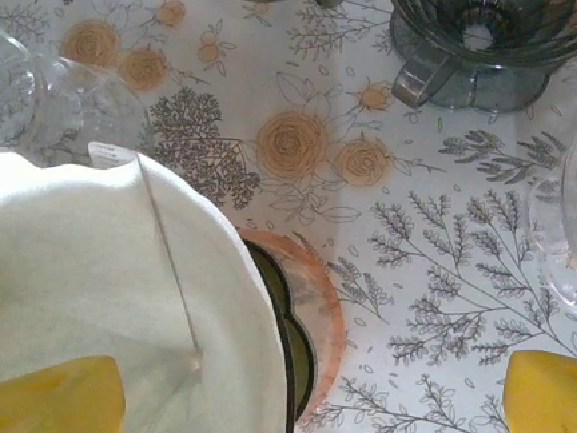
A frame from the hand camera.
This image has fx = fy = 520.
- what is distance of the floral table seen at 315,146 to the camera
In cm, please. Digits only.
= 29.2
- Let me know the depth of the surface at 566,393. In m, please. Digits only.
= 0.075
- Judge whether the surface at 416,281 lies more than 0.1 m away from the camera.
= yes
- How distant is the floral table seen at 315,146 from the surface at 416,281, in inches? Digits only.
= 3.6
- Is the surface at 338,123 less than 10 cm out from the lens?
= no
